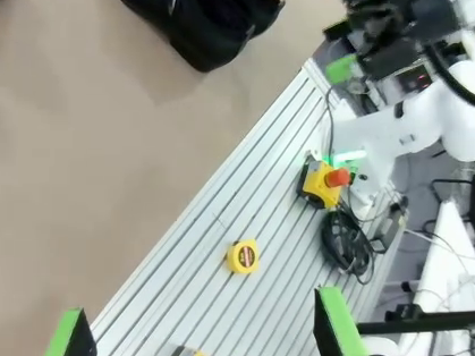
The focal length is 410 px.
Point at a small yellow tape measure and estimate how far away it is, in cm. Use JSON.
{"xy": [243, 256], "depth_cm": 72.7}
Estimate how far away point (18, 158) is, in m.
0.422
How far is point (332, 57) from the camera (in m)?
2.407
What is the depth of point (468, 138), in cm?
66.1
